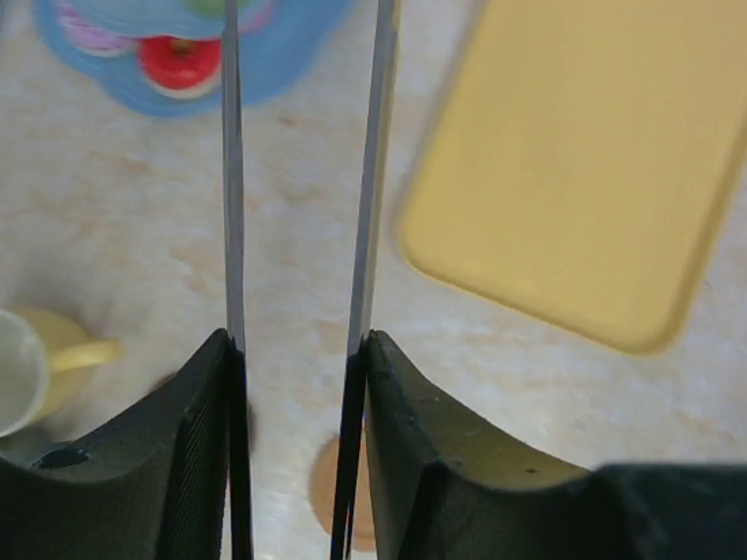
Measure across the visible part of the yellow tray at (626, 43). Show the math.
True size ~ 22.5 cm
Edges: (457, 69), (738, 177)
Size in pixels = sqrt((738 - 457)**2 + (177 - 69)**2) = 301 px
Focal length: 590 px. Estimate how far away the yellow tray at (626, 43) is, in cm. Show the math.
Depth = focal length * true size / size in pixels = 590 * 22.5 / 301 = 44.1 cm
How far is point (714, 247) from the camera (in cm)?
44.0
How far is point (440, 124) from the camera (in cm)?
45.2
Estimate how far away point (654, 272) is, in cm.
43.8
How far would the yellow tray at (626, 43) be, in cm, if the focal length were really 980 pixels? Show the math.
Depth = focal length * true size / size in pixels = 980 * 22.5 / 301 = 73.3 cm
